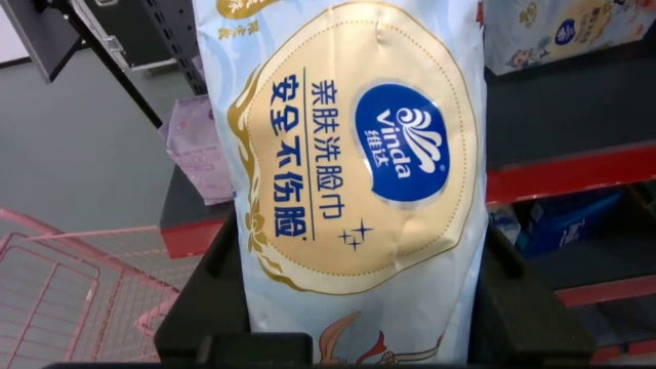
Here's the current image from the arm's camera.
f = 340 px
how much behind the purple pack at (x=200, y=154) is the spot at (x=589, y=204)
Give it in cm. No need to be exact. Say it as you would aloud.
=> twenty-eight centimetres
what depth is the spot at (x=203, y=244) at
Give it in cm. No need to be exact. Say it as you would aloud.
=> forty-one centimetres
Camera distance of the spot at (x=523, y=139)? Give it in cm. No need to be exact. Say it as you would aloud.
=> thirty-nine centimetres
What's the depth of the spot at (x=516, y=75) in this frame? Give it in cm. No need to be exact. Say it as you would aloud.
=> forty-six centimetres
